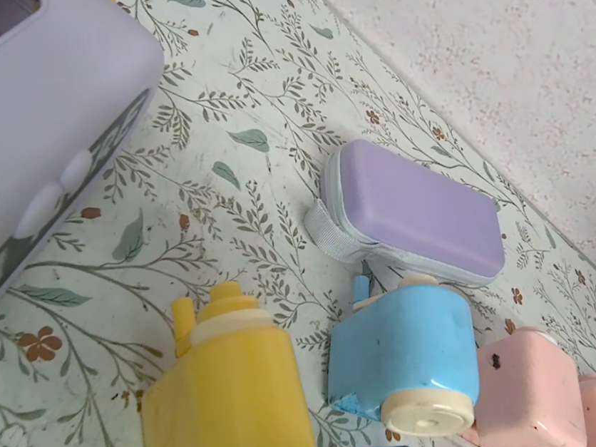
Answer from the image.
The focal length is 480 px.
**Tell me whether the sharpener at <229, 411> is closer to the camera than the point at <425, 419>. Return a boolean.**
true

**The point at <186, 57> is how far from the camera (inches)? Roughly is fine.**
13 in

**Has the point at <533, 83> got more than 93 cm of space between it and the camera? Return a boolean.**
false

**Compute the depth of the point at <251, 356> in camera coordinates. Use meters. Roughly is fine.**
0.18 m

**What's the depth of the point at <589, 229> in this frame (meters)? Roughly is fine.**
0.56 m

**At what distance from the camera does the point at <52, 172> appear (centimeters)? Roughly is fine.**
17 cm

